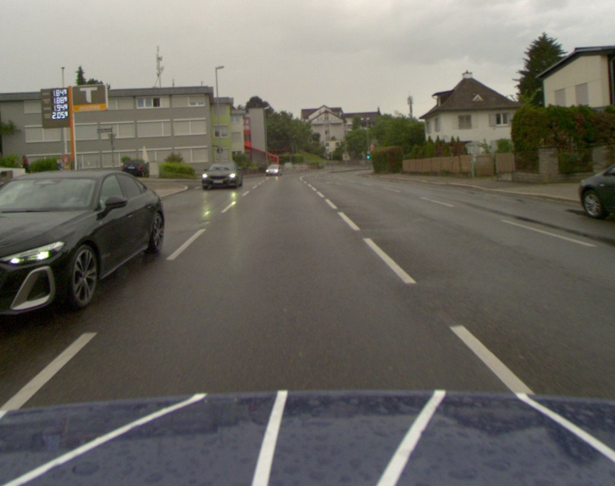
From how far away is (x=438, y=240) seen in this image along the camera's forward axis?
897cm

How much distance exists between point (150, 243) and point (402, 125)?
61.1 metres

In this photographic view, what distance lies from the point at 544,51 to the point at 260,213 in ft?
236

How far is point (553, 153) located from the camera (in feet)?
59.1

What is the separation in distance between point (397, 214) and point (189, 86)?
44535mm

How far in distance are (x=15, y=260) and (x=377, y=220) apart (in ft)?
28.7

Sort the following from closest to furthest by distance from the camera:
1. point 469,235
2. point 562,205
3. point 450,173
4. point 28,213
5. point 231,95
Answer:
point 28,213 → point 469,235 → point 562,205 → point 450,173 → point 231,95

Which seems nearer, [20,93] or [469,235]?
[469,235]

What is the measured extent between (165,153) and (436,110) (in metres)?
30.1

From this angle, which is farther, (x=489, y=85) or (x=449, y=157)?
(x=489, y=85)

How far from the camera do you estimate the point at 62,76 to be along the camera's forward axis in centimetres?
2273

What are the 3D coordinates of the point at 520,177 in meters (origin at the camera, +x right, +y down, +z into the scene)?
(9.10, -2.91, 20.44)

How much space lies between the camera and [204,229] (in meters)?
10.9

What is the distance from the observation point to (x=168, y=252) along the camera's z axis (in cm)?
836

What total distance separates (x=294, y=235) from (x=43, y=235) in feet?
18.4

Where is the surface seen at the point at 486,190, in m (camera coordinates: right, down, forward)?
(7.10, -2.21, 18.97)

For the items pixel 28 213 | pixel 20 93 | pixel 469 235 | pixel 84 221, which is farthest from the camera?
pixel 20 93

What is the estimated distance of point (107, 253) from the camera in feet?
18.3

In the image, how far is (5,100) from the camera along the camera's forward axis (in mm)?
47070

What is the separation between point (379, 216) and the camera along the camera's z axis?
40.8ft

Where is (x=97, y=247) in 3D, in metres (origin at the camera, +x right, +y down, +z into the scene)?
(-2.44, 0.05, 5.36)

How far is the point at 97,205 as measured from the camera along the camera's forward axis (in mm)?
5720

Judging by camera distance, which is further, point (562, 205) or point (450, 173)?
point (450, 173)
